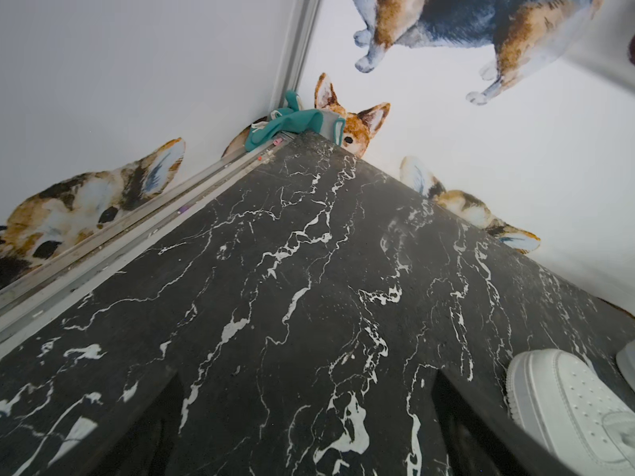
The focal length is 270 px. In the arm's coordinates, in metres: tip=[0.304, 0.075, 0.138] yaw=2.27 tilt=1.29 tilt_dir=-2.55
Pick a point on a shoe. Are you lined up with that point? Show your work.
Shoe: at (565, 405)
Spot straight below the gripper: (245, 450)
Error right in the picture ≈ 0.286 m
Error up in the picture ≈ 0.039 m
Picture right, in the arm's axes = (cos(yaw), sin(yaw)) = (cos(2.27), sin(2.27)) = (-0.644, 0.765)
Picture up, in the arm's axes = (-sin(yaw), cos(yaw)) = (-0.765, -0.644)
Move = error right · picture right + error up · picture up = 0.286 · (-0.644, 0.765) + 0.039 · (-0.765, -0.644) = (-0.214, 0.194) m
New position = tip + move = (0.304, 0.075) + (-0.214, 0.194) = (0.090, 0.269) m
Length of the move = √((-0.214)² + 0.194²) = 0.289 m
Lined up (within 0.02 m)? 0.289 ≥ 0.02, so no
